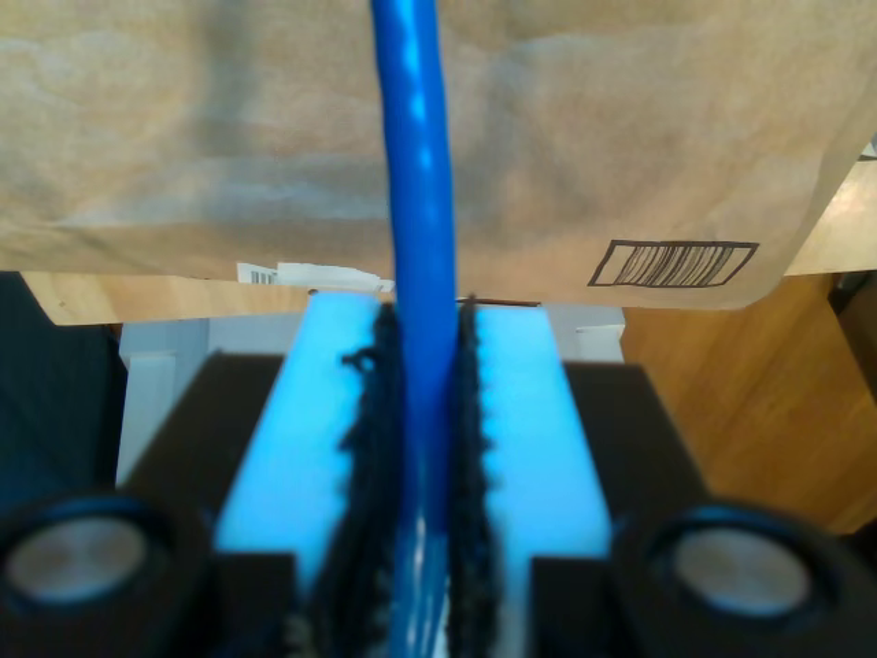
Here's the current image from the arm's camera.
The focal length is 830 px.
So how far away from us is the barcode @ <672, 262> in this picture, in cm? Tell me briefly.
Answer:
In camera coordinates, the barcode @ <672, 262> has a depth of 39.3 centimeters.
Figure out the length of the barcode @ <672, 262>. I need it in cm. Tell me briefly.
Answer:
Tip to tip, the barcode @ <672, 262> measures about 7.1 centimeters.
